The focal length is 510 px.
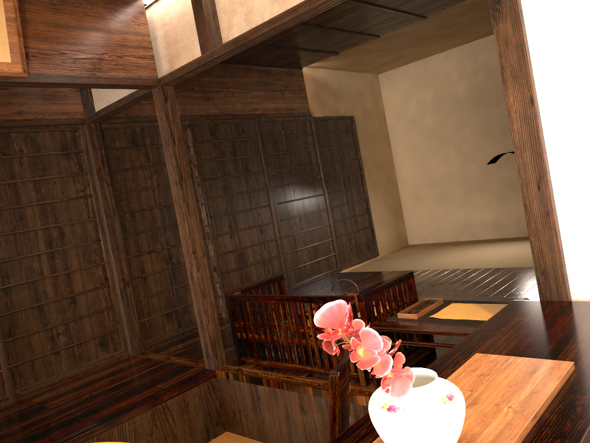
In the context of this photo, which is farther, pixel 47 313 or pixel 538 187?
pixel 47 313

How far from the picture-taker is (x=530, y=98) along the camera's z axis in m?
1.91

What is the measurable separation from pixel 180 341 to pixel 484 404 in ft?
12.1

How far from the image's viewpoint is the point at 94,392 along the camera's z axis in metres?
3.56

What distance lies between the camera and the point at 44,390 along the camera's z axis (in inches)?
151

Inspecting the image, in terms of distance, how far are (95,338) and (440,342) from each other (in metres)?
2.75

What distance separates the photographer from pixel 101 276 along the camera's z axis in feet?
14.1

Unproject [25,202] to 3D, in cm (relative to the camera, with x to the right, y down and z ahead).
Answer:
(-208, -3, 395)

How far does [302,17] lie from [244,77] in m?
3.11

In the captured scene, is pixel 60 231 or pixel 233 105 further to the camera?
pixel 233 105

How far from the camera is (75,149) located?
4.27m

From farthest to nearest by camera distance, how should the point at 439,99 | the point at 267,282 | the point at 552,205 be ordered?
the point at 439,99, the point at 267,282, the point at 552,205

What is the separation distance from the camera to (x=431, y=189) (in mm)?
7456

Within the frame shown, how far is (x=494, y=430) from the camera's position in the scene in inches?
42.6

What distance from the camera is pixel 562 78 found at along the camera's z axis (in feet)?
6.08

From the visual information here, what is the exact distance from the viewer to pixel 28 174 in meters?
3.99

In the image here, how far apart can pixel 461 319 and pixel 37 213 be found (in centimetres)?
324

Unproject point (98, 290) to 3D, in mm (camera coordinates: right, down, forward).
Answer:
(-1649, 701, 4281)

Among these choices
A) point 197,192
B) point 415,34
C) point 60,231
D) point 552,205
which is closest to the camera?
point 552,205

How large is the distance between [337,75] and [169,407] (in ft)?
16.6

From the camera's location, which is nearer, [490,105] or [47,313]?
[47,313]

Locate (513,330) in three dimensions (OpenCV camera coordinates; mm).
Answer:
(734, 416, 1714)

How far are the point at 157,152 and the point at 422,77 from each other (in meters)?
4.19
